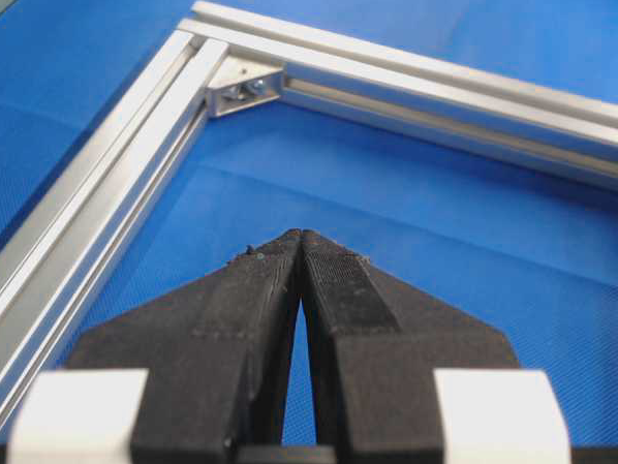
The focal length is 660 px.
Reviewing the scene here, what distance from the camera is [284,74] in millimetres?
328

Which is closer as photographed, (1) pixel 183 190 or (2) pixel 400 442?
(2) pixel 400 442

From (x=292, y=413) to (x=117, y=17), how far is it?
0.846ft

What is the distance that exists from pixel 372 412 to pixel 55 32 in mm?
352

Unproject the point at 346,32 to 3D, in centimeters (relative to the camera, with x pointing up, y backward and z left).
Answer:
(11.7, -38.4, -2.2)

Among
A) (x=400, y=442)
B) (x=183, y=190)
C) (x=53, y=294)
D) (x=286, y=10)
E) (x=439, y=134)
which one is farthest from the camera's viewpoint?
(x=286, y=10)

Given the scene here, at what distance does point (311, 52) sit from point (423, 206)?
95mm

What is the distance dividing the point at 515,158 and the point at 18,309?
9.02 inches

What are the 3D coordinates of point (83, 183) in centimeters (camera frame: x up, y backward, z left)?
(1.9, -25.9, 9.0)

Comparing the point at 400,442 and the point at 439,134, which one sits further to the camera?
the point at 439,134

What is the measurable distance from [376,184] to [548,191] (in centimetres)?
8.2

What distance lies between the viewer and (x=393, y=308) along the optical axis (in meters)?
0.09

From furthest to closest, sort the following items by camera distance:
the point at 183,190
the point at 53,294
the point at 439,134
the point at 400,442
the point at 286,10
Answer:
the point at 286,10
the point at 439,134
the point at 183,190
the point at 53,294
the point at 400,442

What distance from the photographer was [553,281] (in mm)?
280

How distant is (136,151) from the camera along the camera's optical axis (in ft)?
0.91

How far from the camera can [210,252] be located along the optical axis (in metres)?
0.27

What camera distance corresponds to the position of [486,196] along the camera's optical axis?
0.31 meters

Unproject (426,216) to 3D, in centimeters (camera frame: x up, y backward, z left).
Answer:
(0.7, -29.7, -5.3)

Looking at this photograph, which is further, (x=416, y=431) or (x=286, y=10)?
(x=286, y=10)

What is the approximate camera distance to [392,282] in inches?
4.10

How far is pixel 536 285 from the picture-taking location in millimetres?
278

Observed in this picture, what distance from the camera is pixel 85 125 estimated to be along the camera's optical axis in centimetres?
31.5

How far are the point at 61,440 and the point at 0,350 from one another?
0.17m
